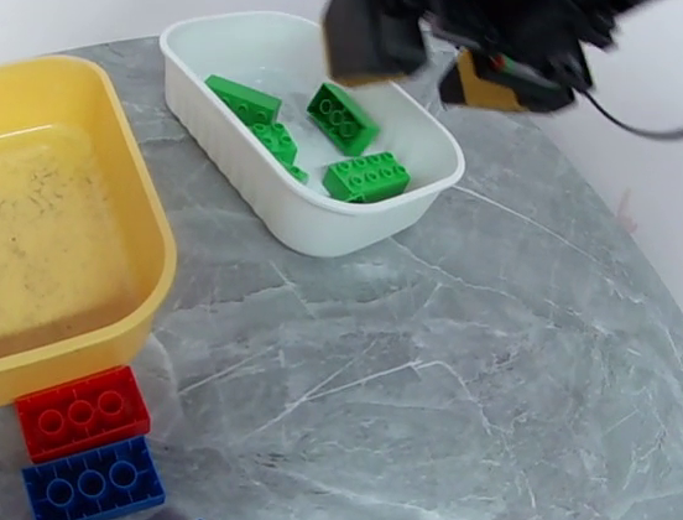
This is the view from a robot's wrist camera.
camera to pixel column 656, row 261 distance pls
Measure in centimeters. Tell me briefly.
Somewhere near 57.9 cm.

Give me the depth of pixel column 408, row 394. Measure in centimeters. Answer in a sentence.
I'd estimate 31.3 cm.

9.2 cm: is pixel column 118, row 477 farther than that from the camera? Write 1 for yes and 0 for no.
1

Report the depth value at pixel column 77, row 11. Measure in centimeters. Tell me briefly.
Looks like 40.7 cm.

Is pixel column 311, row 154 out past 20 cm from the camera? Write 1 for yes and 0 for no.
1

